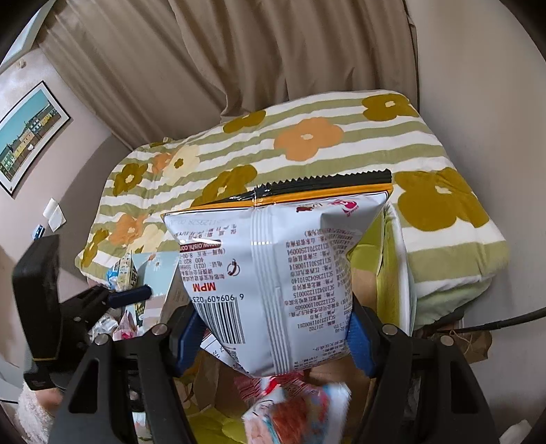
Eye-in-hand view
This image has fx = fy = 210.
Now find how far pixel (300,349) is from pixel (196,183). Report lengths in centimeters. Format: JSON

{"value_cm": 99.4}

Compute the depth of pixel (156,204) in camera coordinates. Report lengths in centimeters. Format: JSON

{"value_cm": 102.5}

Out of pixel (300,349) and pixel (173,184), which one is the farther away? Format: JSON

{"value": "pixel (173,184)"}

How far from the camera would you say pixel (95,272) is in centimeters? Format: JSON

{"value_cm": 81.5}

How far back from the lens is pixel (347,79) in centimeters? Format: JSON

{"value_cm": 104.2}

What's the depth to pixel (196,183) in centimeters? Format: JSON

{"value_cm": 96.9}

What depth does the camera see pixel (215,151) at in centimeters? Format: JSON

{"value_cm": 107.5}

